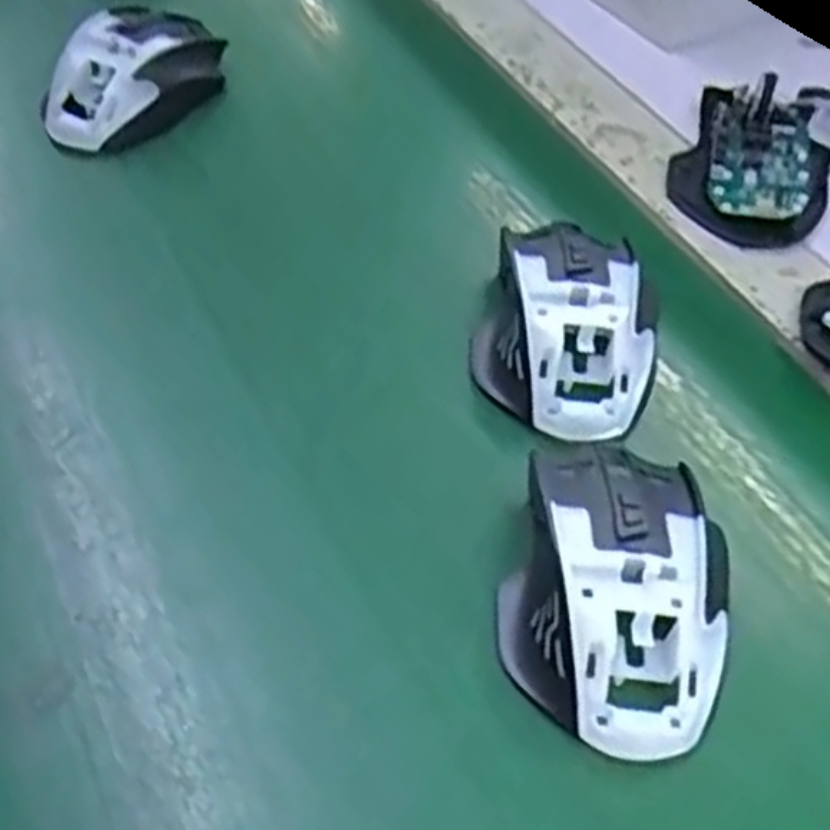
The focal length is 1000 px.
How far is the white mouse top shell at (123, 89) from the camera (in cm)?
54.9
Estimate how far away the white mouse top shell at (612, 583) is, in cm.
34.4
